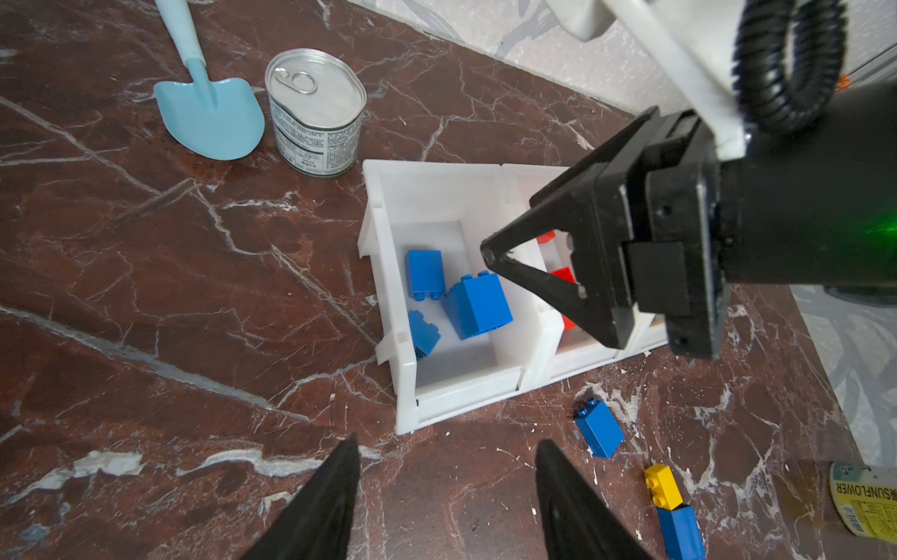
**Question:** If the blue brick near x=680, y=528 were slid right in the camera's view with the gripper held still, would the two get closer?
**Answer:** no

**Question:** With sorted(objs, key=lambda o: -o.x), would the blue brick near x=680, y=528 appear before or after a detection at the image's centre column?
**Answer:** before

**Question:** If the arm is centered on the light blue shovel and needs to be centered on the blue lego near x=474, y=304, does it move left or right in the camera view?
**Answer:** right

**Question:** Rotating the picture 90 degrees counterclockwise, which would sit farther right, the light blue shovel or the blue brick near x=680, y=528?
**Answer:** the blue brick

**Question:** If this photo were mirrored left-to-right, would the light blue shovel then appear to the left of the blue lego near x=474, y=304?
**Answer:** no

